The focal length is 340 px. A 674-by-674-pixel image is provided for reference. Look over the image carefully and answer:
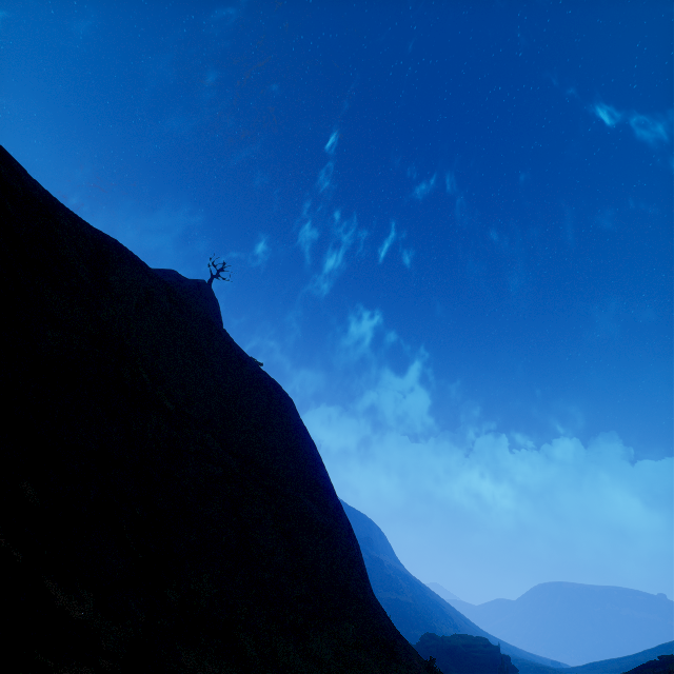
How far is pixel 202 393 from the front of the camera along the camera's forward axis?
15.0 metres

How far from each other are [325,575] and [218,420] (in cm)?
789

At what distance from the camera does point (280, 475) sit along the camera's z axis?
15.9 m

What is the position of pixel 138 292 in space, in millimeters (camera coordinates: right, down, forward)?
(-7004, -1579, 11891)

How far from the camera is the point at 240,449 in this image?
15.6 m

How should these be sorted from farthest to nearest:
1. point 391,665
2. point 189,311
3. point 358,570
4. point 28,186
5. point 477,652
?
point 477,652
point 189,311
point 358,570
point 391,665
point 28,186

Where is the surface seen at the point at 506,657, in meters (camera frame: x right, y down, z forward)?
(26.63, 50.52, 53.09)

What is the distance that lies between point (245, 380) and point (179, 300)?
5.79 meters

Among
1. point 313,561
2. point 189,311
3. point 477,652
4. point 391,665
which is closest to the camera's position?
point 391,665

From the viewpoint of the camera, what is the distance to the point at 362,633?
1022cm

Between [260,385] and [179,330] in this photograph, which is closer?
[179,330]

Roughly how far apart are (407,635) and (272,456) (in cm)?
8908

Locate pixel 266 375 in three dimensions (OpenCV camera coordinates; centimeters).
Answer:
(-436, 240, 2100)

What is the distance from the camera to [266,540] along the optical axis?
10.8 m

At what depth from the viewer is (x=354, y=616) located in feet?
37.5

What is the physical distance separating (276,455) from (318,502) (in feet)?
9.94

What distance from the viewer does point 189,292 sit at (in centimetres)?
2553

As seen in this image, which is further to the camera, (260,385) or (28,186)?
(260,385)

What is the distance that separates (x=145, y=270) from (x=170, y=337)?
2.95 m

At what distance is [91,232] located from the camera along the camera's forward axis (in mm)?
9633

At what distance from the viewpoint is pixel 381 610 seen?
1414cm

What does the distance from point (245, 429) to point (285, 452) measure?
96.1 inches

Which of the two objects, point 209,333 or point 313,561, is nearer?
point 313,561
